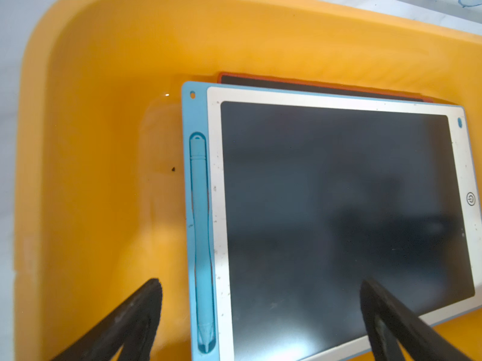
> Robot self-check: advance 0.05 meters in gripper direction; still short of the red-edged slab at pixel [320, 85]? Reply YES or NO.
YES
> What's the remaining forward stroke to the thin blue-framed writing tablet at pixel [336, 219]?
Approx. 62 millimeters
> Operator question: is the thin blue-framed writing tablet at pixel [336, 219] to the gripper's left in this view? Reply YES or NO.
NO
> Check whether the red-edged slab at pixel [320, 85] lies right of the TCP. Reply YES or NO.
YES
